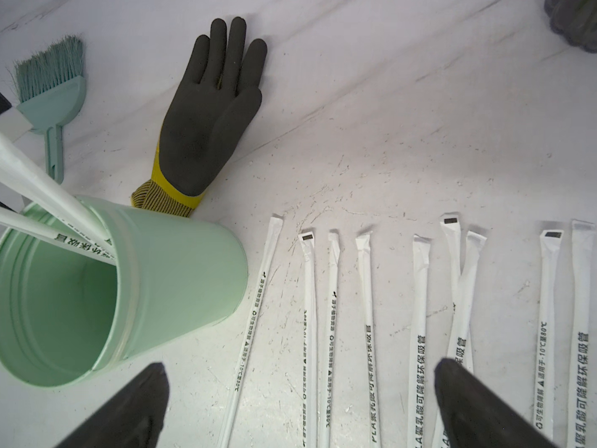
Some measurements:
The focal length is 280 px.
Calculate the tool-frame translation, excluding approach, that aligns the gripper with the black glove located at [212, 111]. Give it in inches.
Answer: Move 3.8 inches to the left and 1.7 inches up.
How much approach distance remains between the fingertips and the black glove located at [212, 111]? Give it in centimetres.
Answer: 26.4 centimetres more.
